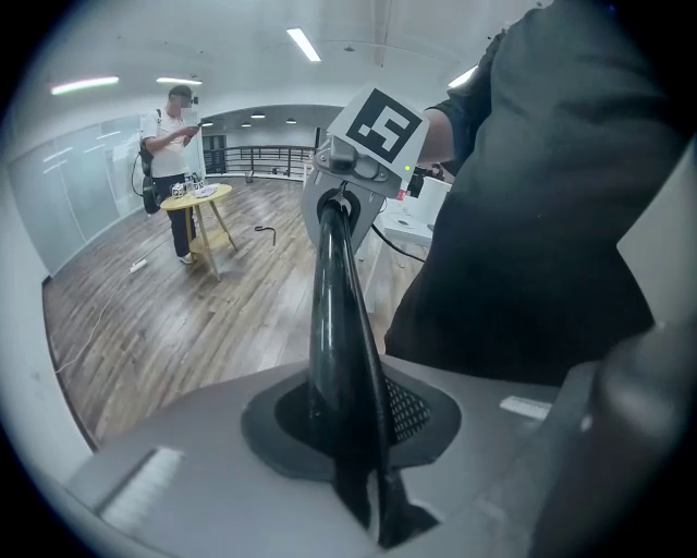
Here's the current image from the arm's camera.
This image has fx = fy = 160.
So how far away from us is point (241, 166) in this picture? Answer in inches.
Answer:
Approximately 154.5 inches
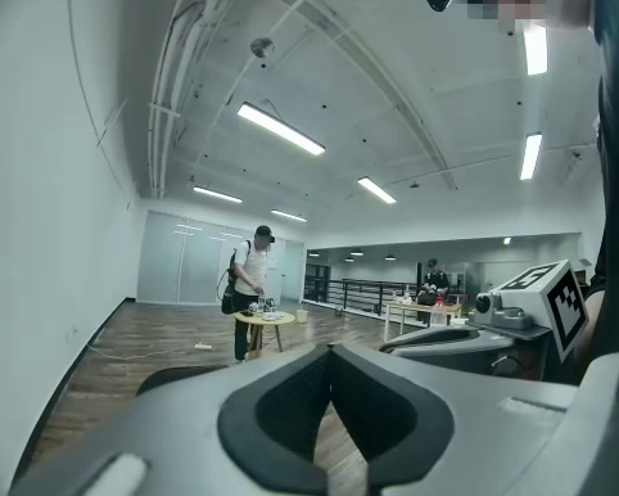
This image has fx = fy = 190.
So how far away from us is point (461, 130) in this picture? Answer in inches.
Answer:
Approximately 84.9 inches
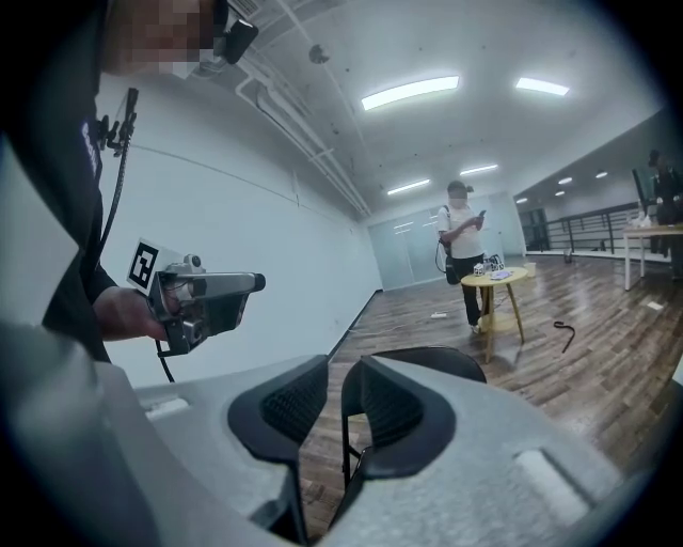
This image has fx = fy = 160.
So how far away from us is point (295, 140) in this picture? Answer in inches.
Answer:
Approximately 58.7 inches
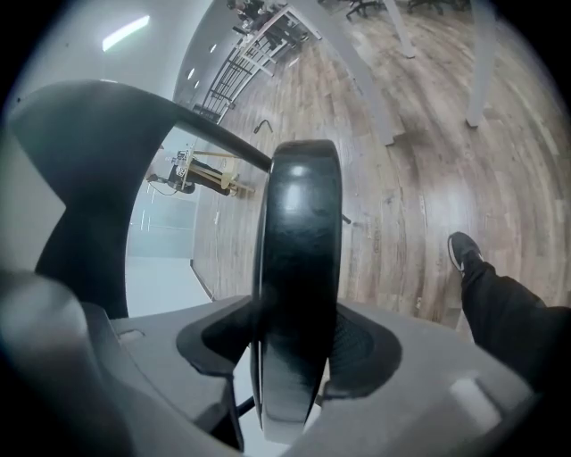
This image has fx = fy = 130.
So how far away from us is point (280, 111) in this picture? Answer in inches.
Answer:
Approximately 50.0 inches
